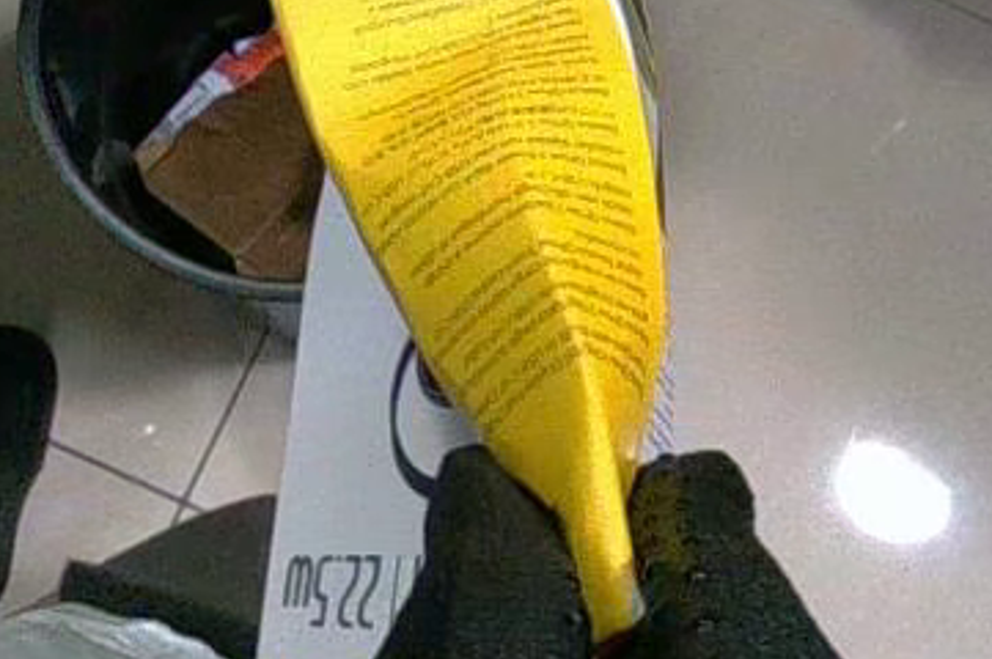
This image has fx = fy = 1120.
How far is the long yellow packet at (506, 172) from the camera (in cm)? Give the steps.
Physical size ≈ 3.2 cm
Edge pixels: (356, 217), (646, 131)
Size in the image = sqrt((646 - 356)^2 + (217 - 131)^2) = 302 px
Depth = focal length * physical size / size in the image = 1120 * 3.2 / 302 = 11.9 cm
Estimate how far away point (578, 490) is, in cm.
9.2
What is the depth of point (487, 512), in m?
0.089
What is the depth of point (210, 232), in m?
0.601
